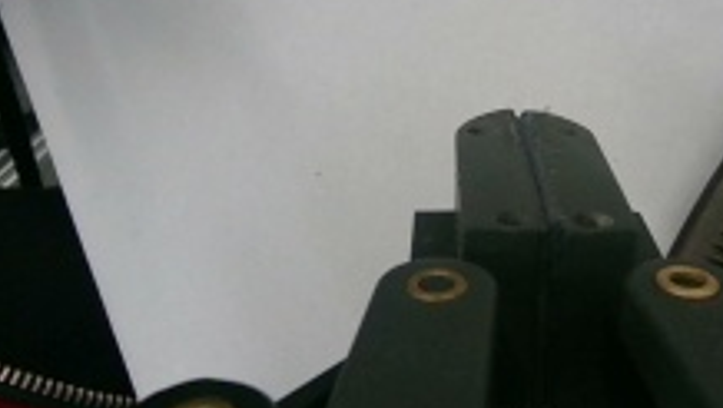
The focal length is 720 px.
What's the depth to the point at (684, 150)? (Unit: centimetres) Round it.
14
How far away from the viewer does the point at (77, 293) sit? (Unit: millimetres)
222
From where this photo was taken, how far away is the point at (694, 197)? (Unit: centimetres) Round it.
13
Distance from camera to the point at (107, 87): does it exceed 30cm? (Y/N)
N
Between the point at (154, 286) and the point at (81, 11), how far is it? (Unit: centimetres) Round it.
11
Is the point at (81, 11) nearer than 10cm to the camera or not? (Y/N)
N
